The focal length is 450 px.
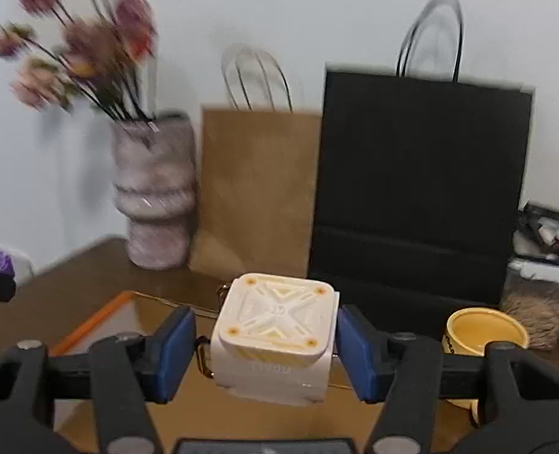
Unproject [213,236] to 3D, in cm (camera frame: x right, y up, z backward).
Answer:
(-10.4, -1.5, -71.0)

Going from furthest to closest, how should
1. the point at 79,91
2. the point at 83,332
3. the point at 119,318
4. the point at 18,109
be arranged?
1. the point at 18,109
2. the point at 79,91
3. the point at 119,318
4. the point at 83,332

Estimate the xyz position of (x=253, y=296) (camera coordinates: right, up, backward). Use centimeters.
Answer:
(-0.9, -2.3, -15.1)

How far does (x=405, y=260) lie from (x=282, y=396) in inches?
17.31

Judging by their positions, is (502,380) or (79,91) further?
(79,91)

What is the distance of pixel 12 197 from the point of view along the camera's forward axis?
3.310 ft

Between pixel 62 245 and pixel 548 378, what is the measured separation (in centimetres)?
106.5

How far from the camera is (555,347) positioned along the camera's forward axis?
52.3 cm

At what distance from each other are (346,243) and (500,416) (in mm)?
514

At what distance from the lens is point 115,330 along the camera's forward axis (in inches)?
18.48

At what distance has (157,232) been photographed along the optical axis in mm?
704

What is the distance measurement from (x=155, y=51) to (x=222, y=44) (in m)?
0.13

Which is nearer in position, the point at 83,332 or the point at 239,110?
the point at 83,332

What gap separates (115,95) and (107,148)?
0.22 meters

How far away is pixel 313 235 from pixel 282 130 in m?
0.15

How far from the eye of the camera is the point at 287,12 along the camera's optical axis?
2.005 ft

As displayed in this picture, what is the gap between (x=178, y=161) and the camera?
67.4 centimetres

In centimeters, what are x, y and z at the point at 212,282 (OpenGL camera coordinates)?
(-10.3, -8.7, -69.1)

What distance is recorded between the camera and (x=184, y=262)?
74.5 cm

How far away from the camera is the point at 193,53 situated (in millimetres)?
691

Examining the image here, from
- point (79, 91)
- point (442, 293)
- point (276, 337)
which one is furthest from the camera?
point (79, 91)

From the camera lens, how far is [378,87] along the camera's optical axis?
502 mm

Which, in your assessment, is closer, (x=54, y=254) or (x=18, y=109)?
(x=18, y=109)
